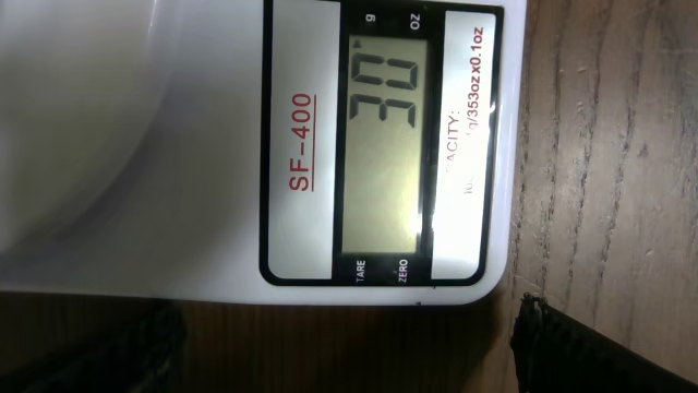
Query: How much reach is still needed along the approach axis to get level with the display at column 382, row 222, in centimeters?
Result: 0.5
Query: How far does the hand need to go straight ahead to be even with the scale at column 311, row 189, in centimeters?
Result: 0.7
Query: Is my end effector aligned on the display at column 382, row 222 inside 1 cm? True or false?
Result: False.
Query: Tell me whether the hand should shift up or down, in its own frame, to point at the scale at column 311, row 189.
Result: up
